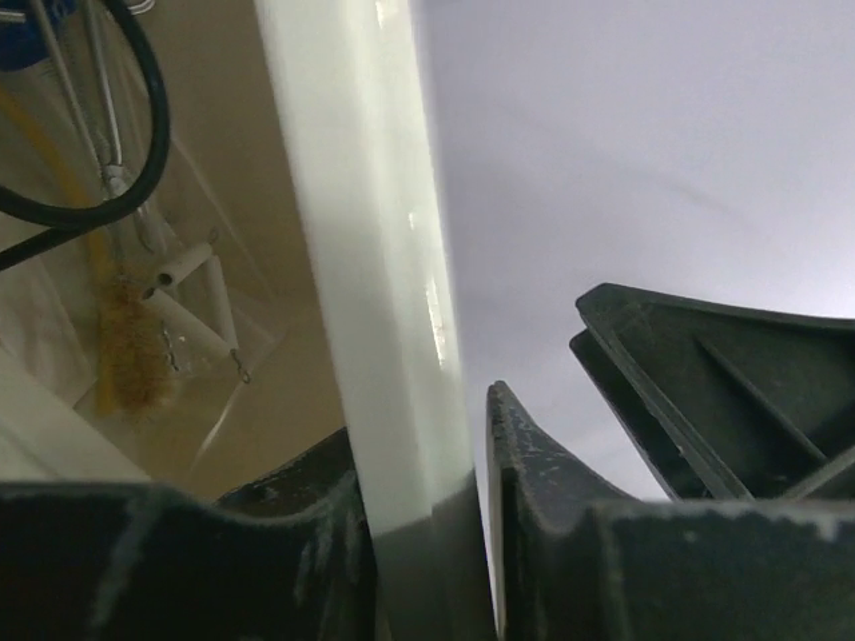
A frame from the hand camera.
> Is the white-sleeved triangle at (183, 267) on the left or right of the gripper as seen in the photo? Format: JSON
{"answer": "left"}
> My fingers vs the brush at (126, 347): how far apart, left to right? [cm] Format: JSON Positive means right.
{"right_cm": -18.0}
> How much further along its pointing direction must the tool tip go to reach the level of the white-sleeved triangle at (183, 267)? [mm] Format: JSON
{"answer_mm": 120}
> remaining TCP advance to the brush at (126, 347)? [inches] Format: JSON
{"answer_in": 3.9}
